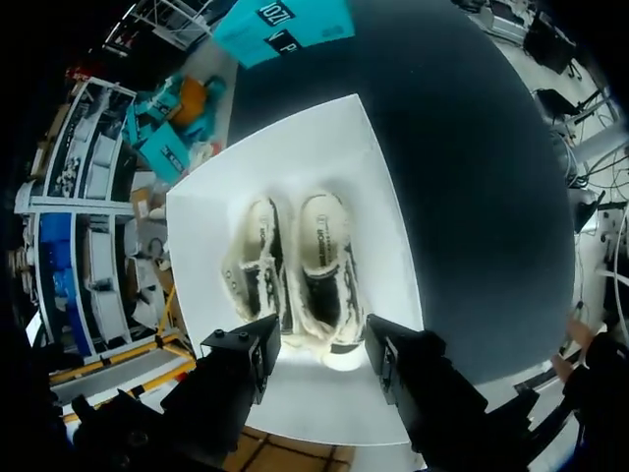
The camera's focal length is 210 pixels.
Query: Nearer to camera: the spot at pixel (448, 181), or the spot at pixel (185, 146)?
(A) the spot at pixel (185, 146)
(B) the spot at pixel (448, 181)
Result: B
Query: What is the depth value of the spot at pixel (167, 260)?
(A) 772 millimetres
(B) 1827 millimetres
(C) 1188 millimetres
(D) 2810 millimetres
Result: C
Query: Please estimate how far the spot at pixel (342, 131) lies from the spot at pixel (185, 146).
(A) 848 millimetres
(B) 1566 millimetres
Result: B
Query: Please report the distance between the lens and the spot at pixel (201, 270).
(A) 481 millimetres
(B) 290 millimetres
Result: B
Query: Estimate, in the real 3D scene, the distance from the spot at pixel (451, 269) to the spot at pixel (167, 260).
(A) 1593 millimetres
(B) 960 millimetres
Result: A
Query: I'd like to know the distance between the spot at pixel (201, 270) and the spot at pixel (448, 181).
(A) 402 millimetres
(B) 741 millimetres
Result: A
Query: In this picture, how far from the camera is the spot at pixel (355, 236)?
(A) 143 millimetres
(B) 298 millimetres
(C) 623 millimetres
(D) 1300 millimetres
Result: B
